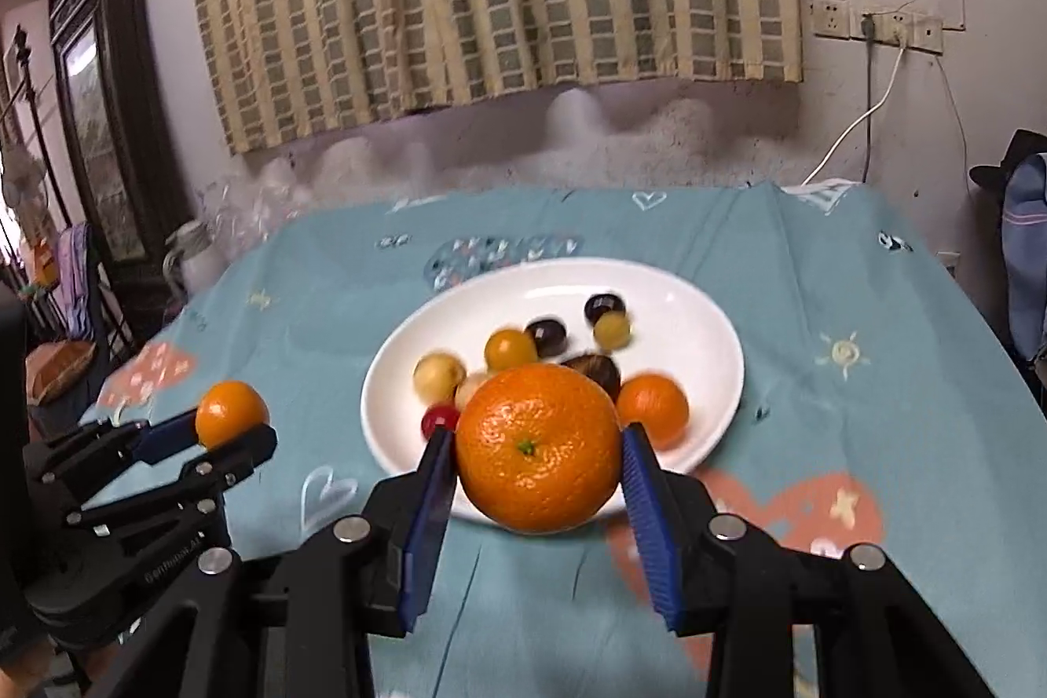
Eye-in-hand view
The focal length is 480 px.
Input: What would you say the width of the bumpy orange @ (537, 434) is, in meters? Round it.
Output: 0.04 m.
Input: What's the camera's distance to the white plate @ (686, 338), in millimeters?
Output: 340 mm.
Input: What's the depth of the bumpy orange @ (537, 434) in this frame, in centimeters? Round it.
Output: 11 cm.
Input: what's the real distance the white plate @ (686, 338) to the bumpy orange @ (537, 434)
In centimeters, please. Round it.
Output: 25 cm.
